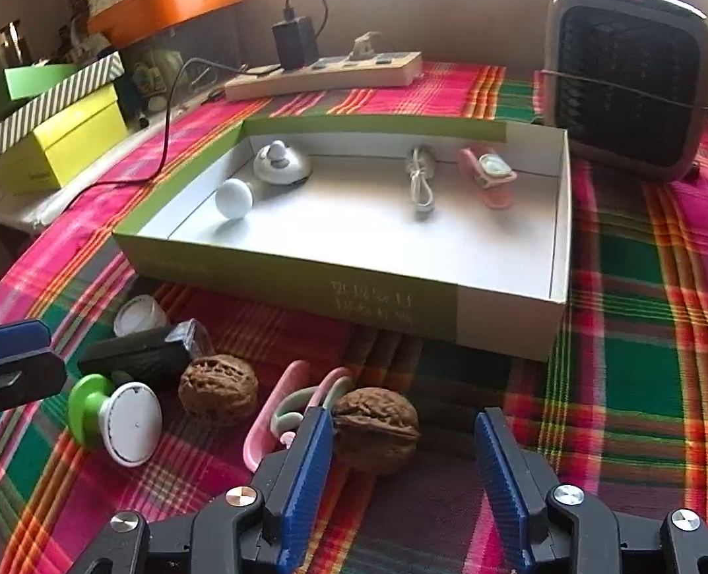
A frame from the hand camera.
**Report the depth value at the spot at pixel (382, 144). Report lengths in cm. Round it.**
27 cm

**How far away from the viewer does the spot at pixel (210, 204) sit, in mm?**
273 mm

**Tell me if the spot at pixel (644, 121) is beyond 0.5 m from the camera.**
nope

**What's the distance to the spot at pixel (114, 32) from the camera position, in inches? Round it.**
19 in

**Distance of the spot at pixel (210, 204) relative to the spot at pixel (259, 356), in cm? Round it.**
15 cm

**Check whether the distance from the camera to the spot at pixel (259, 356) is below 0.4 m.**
yep

